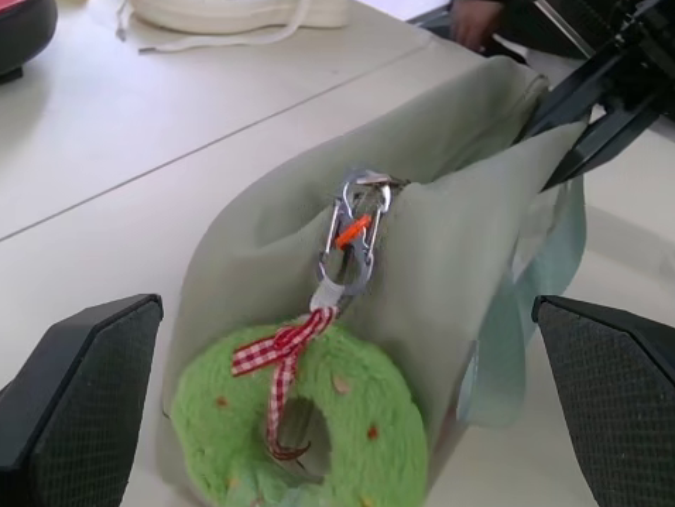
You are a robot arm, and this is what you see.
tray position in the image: no tray visible
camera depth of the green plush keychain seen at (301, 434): 5.7 in
